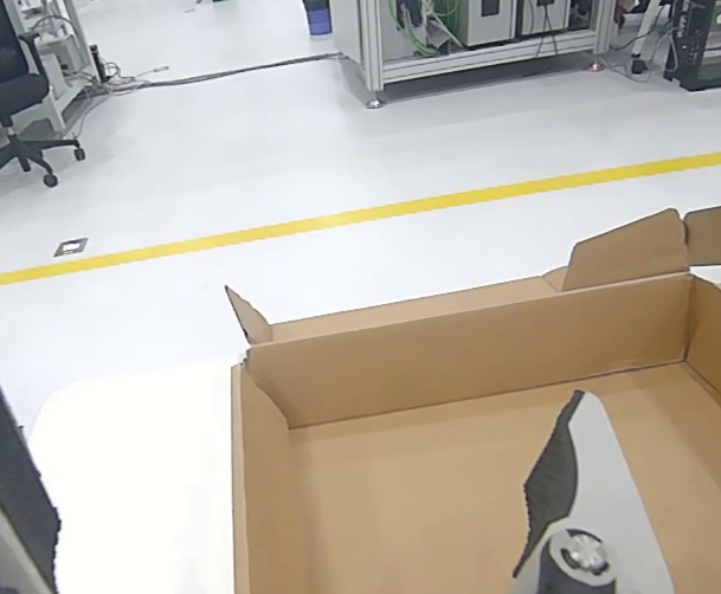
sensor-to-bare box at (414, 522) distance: 0.335m
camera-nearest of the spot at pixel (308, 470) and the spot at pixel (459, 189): the spot at pixel (308, 470)
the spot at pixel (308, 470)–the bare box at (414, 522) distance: 0.079m
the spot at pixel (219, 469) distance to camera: 0.392m
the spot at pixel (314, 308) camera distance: 1.742m
